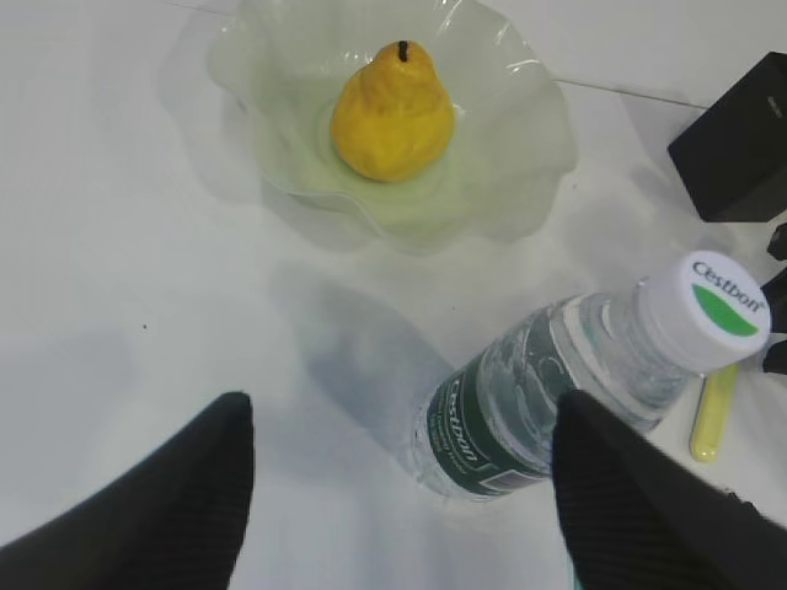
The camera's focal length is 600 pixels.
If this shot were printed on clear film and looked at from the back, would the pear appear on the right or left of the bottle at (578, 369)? right
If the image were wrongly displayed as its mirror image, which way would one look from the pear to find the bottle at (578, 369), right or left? left
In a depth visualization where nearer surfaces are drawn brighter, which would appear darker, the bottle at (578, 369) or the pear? the pear
